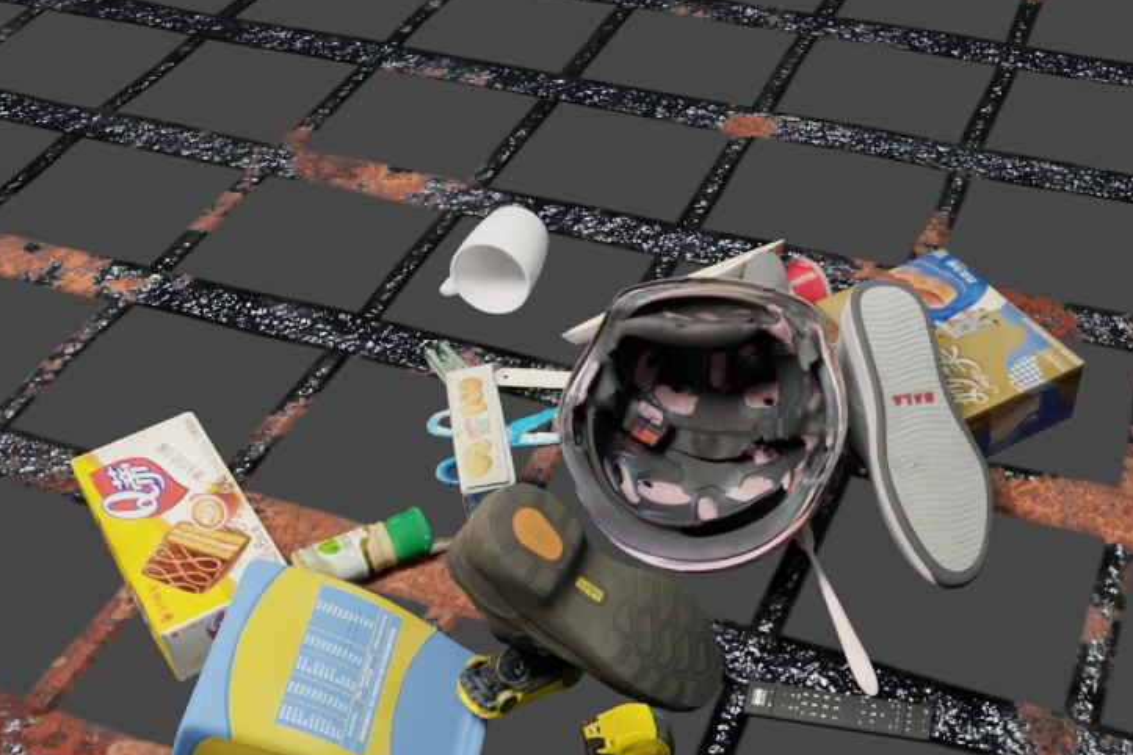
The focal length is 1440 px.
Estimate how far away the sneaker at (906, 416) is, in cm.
121.1
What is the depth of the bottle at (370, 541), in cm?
118.2
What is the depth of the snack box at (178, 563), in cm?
118.1
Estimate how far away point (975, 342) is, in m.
1.288
